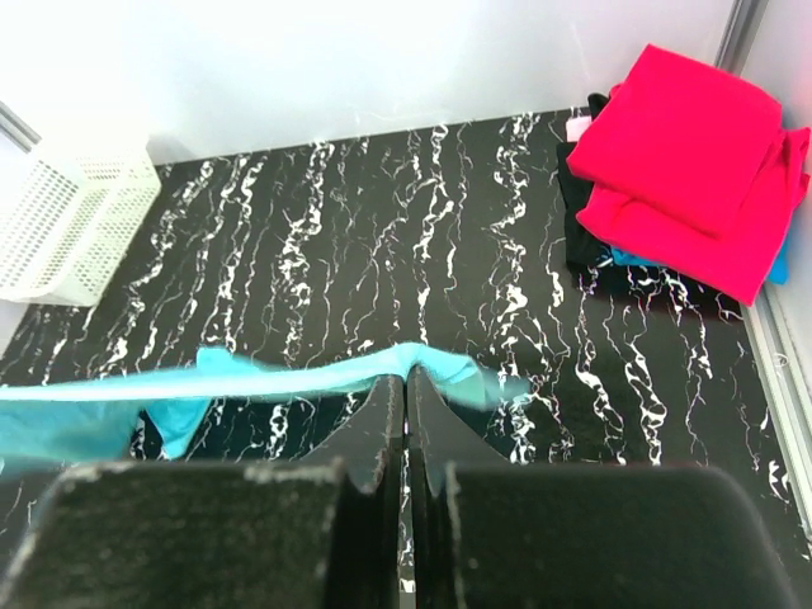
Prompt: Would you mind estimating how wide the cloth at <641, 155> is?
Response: Maybe 18.3 cm.

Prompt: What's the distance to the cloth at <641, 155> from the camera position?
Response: The cloth at <641, 155> sits about 56.5 cm away.

